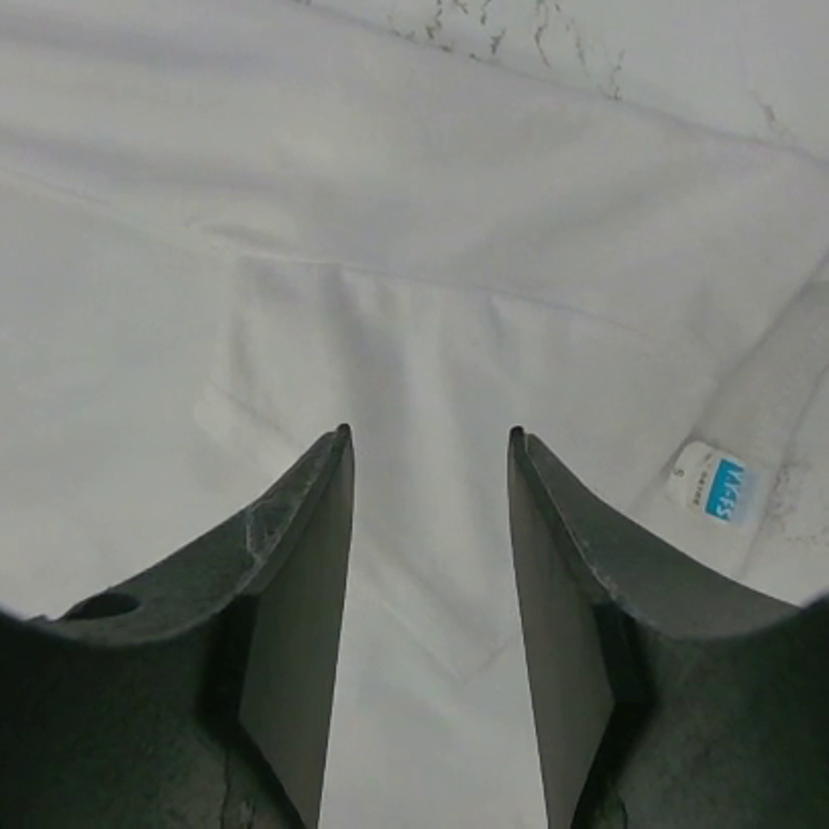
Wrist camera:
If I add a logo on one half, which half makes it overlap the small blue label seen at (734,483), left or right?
right
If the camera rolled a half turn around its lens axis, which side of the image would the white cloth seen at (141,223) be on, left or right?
right
